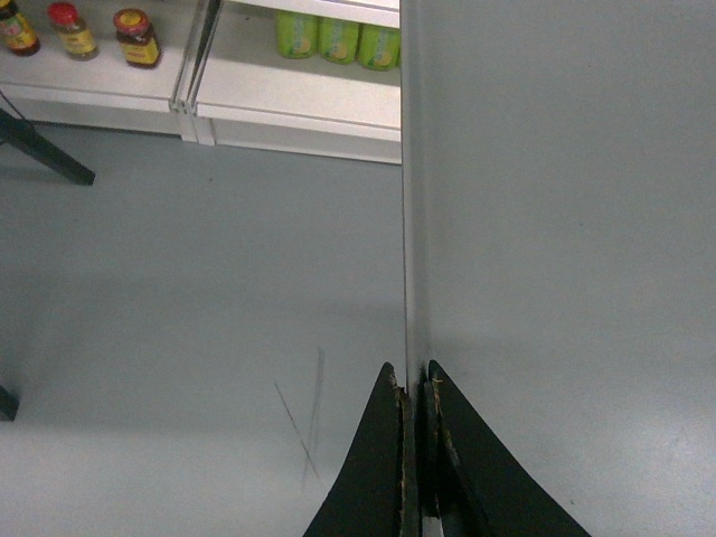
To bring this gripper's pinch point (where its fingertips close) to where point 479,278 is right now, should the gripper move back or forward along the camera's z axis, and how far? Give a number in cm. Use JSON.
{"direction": "forward", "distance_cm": 2.5}

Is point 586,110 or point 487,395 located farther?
point 586,110

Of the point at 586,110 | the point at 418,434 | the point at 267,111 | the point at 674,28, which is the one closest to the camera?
the point at 418,434

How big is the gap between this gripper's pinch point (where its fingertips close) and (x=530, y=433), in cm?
3.5

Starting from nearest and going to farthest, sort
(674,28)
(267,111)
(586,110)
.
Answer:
1. (586,110)
2. (674,28)
3. (267,111)

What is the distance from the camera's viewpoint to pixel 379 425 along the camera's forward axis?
7.6cm

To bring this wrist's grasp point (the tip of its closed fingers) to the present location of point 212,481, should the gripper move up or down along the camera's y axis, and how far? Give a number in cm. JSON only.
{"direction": "down", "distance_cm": 35.6}

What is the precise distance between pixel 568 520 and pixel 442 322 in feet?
0.203

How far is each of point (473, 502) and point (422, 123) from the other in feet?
0.384

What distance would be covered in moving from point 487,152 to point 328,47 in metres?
1.055

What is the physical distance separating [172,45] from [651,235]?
1.209 meters

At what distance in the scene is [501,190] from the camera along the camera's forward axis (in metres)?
0.133

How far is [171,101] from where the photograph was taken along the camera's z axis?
39.62 inches

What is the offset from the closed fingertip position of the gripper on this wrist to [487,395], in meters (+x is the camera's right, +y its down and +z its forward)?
(0.020, 0.006, 0.007)

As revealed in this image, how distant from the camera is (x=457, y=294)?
0.407 feet

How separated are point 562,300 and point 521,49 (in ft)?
0.298

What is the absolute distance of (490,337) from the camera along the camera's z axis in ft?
0.372

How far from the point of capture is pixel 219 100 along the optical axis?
40.23 inches

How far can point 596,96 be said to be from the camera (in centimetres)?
14.0

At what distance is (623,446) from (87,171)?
1.237m

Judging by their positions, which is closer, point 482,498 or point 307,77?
point 482,498

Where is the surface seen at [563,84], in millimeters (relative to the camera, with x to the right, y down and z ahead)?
(62, -61, 143)

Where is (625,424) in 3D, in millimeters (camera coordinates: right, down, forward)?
(62, 36, 109)

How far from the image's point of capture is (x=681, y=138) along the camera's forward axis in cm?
14.4

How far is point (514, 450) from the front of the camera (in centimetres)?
9.0

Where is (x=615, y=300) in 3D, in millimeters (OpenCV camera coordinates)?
(65, 6, 118)
